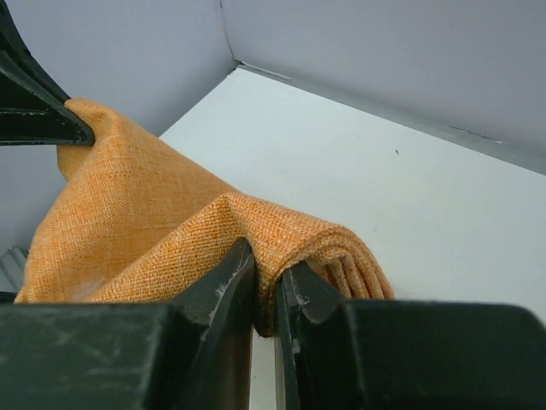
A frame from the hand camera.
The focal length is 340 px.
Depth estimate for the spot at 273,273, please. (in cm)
10.6 cm.
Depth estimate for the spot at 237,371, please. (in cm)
8.0 cm.
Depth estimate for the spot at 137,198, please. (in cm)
22.7 cm.
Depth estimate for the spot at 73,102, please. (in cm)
26.3 cm.
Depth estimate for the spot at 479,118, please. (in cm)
61.2 cm.
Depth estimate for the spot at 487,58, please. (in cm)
52.6 cm.
